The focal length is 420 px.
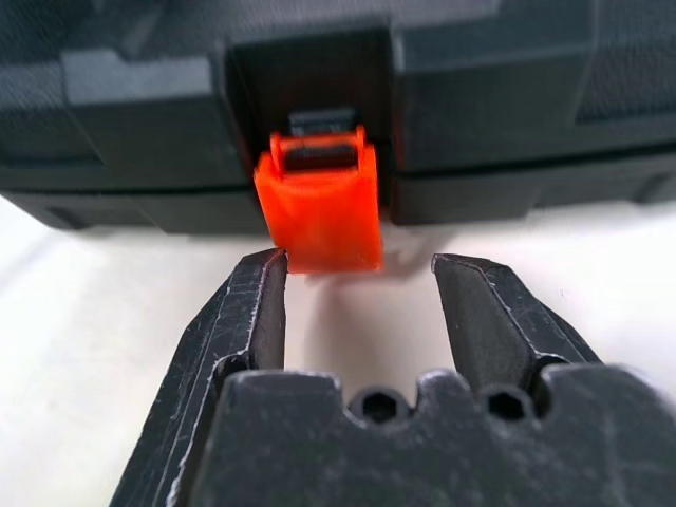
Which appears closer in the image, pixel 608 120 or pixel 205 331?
pixel 205 331

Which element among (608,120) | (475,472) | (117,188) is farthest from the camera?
(117,188)

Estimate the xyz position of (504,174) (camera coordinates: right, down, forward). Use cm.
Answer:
(4.0, -1.7, 9.8)

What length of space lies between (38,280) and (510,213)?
6.04 inches

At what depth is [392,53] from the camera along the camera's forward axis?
0.263 ft

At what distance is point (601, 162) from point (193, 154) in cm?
9.4

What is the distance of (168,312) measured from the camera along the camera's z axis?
0.127 meters

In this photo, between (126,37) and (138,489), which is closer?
(138,489)

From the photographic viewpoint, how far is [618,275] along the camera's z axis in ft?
0.373

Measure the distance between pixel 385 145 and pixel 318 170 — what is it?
0.060ft

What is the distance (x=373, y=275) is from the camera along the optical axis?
0.420 feet

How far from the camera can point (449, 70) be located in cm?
7.8

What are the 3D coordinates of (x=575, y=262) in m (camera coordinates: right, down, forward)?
(0.068, 0.004, 0.118)

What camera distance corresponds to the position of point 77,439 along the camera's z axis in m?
0.109

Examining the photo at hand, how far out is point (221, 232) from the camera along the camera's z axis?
129 mm

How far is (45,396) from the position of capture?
117mm

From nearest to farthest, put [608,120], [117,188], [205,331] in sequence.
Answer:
[205,331] → [608,120] → [117,188]

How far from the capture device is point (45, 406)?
116 millimetres

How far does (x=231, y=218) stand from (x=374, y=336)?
2.04 inches

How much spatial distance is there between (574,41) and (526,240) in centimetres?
6.1

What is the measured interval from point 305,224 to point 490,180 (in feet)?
0.148

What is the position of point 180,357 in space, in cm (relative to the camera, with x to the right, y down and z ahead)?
(-2.4, 1.7, 6.3)

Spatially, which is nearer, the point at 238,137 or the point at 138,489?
the point at 138,489
